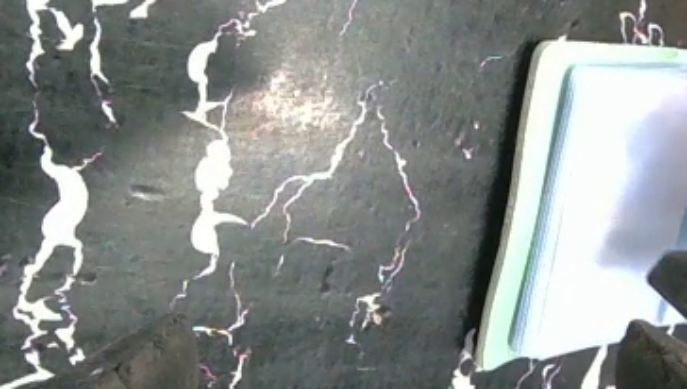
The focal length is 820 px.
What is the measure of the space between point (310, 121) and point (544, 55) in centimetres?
6.9

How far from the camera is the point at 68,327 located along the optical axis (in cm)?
19.6

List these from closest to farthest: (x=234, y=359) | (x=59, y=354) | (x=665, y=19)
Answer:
(x=59, y=354) → (x=234, y=359) → (x=665, y=19)

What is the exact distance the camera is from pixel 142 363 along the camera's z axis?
0.124 metres

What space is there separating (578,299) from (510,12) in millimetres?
98

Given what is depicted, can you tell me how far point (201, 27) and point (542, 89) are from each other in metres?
0.095

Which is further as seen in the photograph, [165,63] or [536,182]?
[536,182]

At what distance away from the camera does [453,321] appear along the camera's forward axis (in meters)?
0.252

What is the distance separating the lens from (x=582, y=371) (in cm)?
29.2

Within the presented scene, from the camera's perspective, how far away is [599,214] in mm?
248

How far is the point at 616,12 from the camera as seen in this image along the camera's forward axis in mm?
235

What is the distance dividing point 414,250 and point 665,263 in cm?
7.3

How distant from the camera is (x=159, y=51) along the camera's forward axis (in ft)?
0.597

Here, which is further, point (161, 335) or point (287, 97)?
point (287, 97)

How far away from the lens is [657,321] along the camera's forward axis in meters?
0.283

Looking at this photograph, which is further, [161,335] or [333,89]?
[333,89]

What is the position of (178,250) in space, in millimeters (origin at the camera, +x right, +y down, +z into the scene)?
(-39, 14, 201)

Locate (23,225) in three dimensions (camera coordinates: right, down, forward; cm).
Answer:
(-6.9, 0.7, 18.3)

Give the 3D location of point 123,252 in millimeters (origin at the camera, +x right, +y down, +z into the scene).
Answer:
(-51, 14, 195)

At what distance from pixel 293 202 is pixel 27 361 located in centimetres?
7.3

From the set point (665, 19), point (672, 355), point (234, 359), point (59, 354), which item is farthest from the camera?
point (665, 19)

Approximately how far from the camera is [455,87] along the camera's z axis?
0.219m

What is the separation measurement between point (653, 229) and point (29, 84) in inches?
7.55
